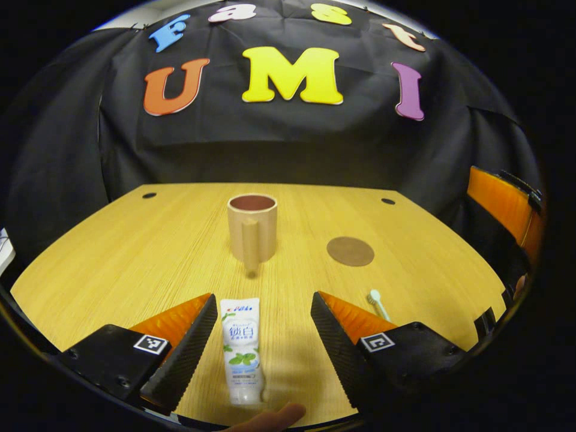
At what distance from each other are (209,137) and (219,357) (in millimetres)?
661

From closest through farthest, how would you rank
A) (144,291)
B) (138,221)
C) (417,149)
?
1. (144,291)
2. (138,221)
3. (417,149)

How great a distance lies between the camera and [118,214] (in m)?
0.368

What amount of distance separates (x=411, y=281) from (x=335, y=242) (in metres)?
0.168

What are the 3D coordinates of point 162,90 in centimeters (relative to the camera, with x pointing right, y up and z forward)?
(-45.0, 55.0, 45.2)

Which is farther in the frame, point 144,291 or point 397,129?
point 397,129

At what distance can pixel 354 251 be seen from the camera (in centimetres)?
32.7

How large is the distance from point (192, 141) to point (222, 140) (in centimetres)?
11.3

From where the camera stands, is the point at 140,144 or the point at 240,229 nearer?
the point at 240,229

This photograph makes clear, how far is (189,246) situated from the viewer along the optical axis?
30.0 centimetres

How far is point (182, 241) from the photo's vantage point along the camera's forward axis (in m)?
0.310

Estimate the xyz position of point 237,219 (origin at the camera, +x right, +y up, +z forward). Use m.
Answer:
(-0.068, -0.005, 0.250)

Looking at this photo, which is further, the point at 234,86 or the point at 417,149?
the point at 417,149

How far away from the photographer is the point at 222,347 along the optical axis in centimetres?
14.9

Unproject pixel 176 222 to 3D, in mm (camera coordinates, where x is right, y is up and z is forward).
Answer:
(-242, -16, 366)

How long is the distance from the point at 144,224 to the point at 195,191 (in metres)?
0.231

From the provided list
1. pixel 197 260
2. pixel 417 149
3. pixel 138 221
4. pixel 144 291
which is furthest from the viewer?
pixel 417 149

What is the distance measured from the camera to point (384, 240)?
0.368m

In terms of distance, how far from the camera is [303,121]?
1.813 feet

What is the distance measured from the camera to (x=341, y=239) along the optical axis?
361 mm

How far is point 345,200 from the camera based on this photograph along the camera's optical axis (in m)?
0.552

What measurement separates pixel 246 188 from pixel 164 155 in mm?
350

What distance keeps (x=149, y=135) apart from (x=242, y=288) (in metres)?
0.704
